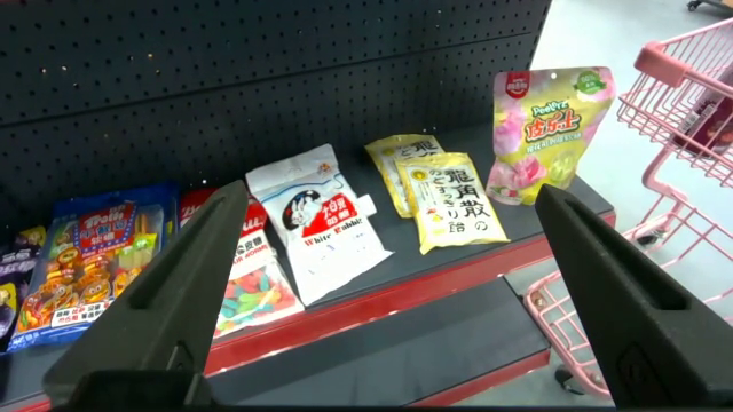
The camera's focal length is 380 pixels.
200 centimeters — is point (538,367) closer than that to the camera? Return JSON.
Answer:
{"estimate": true}
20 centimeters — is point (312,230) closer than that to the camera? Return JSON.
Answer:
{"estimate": false}
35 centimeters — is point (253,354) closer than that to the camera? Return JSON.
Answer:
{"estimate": false}
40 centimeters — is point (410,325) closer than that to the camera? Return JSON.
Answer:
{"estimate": false}
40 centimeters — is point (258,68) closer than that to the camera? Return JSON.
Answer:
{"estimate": false}
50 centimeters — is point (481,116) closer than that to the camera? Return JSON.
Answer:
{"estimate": false}
